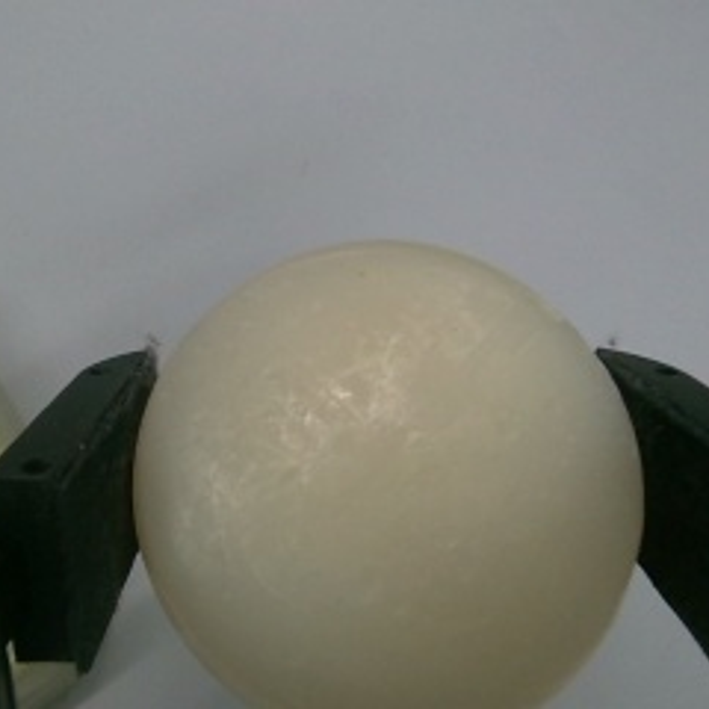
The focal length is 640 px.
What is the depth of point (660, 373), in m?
0.09
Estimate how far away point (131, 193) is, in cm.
21.5
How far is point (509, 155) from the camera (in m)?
0.22
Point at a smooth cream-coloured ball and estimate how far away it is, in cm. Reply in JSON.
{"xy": [388, 491], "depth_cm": 6.9}
